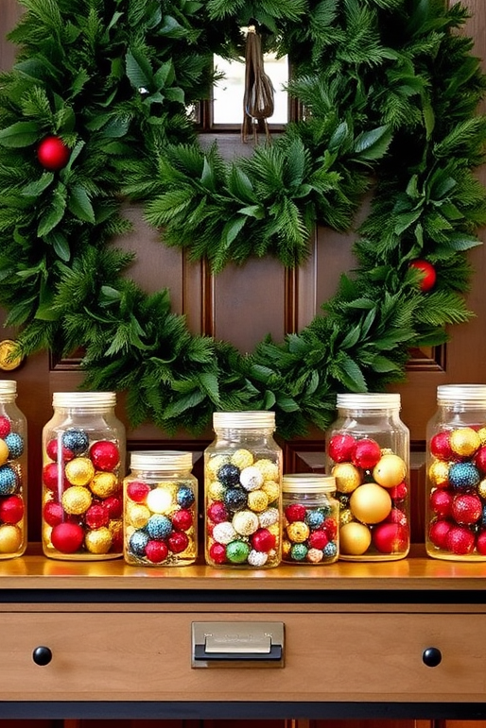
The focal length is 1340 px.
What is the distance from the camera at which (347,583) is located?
7.83ft

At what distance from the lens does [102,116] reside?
285 centimetres

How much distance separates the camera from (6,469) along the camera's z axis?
255 centimetres

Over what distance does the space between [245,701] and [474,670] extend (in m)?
0.42

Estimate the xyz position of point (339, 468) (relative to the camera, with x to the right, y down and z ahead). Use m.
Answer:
(0.19, 0.20, 2.59)

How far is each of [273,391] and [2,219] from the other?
26.3 inches

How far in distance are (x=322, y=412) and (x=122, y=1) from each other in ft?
3.09

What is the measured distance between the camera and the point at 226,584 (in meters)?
2.38

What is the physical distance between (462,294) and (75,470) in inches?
38.6

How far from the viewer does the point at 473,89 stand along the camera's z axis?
9.62ft

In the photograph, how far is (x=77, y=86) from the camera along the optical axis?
9.21 ft

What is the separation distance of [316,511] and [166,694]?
1.44 ft

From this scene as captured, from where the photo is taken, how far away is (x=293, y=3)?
9.21 feet

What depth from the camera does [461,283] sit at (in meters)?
2.90

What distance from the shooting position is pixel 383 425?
8.73 ft

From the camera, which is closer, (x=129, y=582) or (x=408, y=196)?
(x=129, y=582)

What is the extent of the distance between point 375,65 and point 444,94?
0.55 feet

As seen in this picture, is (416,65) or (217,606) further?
(416,65)

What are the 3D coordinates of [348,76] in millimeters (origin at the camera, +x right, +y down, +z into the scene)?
(218, -595, 2839)

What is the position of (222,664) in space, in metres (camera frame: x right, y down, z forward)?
(-0.04, 0.54, 2.40)
